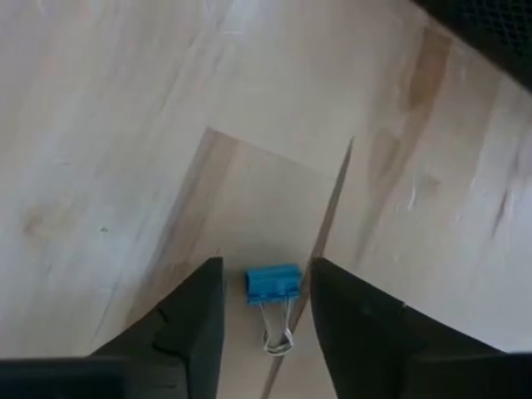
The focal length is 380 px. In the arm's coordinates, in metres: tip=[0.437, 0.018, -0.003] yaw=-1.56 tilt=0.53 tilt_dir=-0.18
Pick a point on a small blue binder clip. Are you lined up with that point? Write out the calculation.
Small blue binder clip: pixel (273, 284)
Spot straight below the gripper: (275, 272)
Gap right in the image ≈ -0.001 m
Gap up in the image ≈ -0.003 m
Image right, in the arm's axes = (cos(yaw), sin(yaw)) = (cos(-1.56), sin(-1.56)) = (0.011, -1.000)
Image up, in the arm's axes = (-sin(yaw), cos(yaw)) = (1.000, 0.011)
Move = gap right · image right + gap up · image up = -0.001 · (0.011, -1.000) + (-0.003) · (1.000, 0.011) = (-0.003, 0.001) m
New position = tip + move = (0.437, 0.018) + (-0.003, 0.001) = (0.434, 0.019) m
Length of the move = √((-0.003)² + 0.001²) = 0.003 m
Lined up (within 0.02 m)? 0.003 < 0.02, so yes
